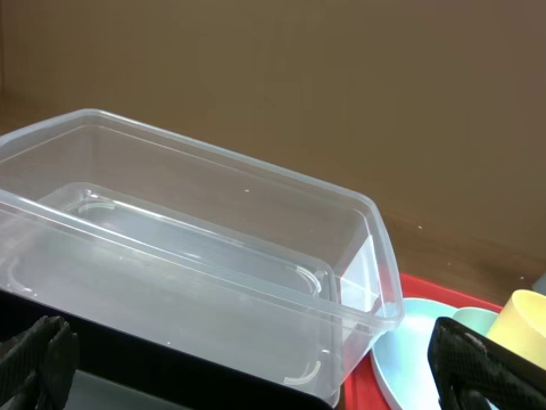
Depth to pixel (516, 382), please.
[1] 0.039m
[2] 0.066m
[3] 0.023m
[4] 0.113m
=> 2
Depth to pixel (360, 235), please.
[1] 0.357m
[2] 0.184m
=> 1
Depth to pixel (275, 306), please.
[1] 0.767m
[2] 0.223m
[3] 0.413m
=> 2
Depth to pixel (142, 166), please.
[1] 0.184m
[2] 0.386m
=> 2
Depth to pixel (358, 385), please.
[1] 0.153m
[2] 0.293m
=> 2
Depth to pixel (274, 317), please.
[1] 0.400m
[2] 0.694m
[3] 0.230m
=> 3
